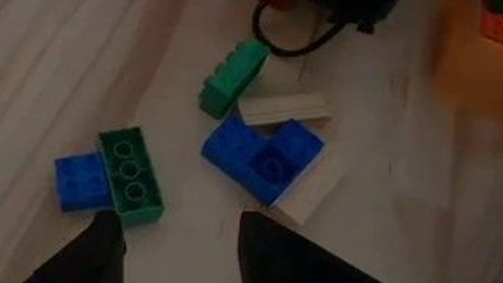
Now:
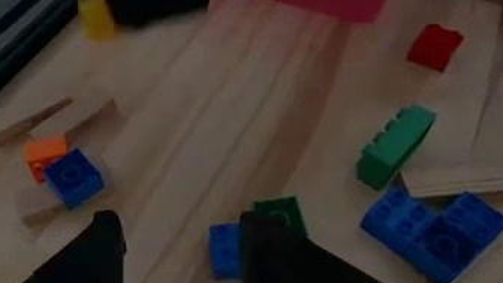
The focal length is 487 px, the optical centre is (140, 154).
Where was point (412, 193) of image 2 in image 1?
[246, 121]
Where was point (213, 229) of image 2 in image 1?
[58, 162]
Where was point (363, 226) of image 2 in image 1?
[203, 154]
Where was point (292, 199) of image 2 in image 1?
[137, 129]
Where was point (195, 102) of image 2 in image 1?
[42, 32]
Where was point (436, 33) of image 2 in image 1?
out of view
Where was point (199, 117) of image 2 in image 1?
[46, 48]
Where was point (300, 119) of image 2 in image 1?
[148, 51]
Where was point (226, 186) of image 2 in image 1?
[73, 118]
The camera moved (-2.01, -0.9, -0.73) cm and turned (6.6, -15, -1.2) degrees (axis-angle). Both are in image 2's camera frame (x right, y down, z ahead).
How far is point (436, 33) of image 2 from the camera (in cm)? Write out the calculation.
In image 1: out of view, so can't triangulate
Estimated depth ≈ 42.2 cm
